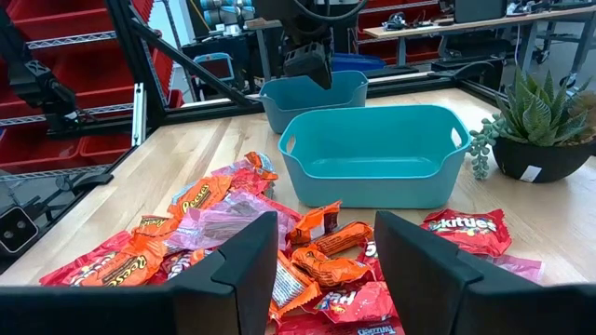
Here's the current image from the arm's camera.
Find the real distance, not the image one, between pixel <167, 79> and pixel <219, 158>. Report lengths in m. Leave out the unit. -> 1.47
how far away is pixel <545, 40> from the camera in this shot
Report lengths in m. Leave out the unit. -> 3.59
camera to pixel <56, 189> distance pls
Report lengths in m. Leave out the unit. -> 2.58
